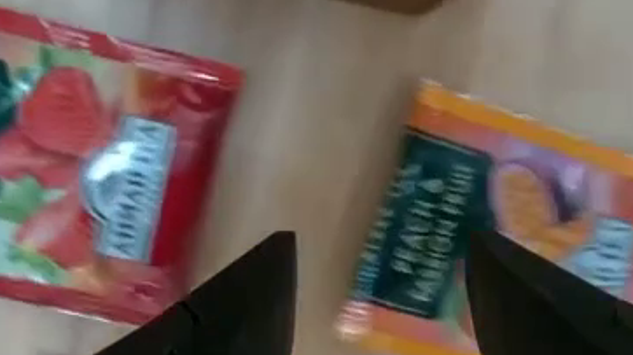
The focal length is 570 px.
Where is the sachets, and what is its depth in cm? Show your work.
Location: (51, 154)
Edges: (20, 302), (79, 28)
Span in pixels = sqrt((79 - 20)**2 + (302 - 28)**2) = 280 px
Actual span ~ 6.5 cm
Depth = focal length * actual span / span in pixels = 570 * 6.5 / 280 = 13.2 cm
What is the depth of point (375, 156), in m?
0.138
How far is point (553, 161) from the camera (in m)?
0.141
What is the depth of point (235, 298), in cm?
7.6
